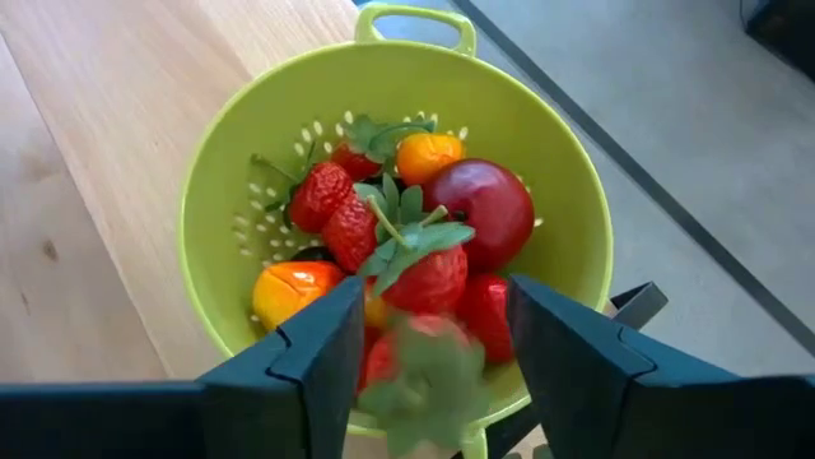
Q: Between the strawberry @ [481, 304] and the red berry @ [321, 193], which would min() with key set to pixel x return, the strawberry @ [481, 304] or the red berry?
A: the red berry
Q: If someone wants the gripper to touch the red berry, which way, right or left, should they move it in the camera's view?
A: left
